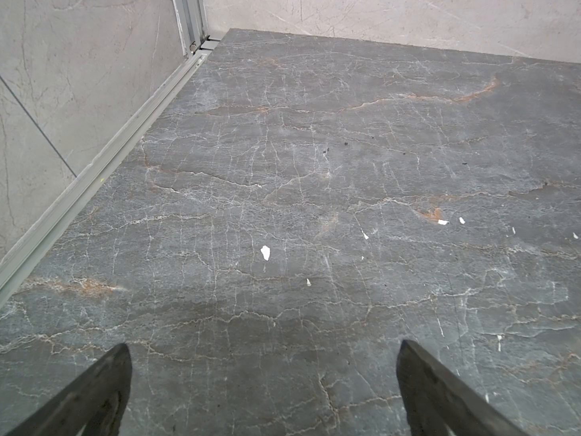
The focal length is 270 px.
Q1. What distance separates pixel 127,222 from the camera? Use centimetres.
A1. Estimated at 19.0 cm.

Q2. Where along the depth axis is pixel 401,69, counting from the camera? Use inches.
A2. Close to 13.0 in.

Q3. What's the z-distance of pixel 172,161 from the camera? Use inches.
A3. It's about 9.0 in away.

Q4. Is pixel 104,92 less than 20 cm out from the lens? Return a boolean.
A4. false

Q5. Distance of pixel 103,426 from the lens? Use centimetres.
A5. About 7.9 cm.

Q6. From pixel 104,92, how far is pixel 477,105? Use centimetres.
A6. 40.8 cm or so.

